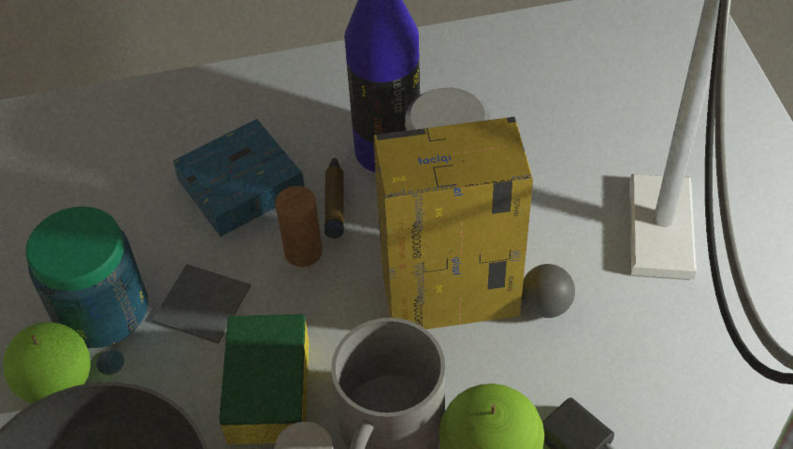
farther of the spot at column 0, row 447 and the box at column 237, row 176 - The box at column 237, row 176.
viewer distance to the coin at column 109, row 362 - 92cm.
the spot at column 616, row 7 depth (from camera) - 115cm.
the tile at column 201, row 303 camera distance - 95cm.
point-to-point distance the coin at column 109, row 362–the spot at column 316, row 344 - 16cm.
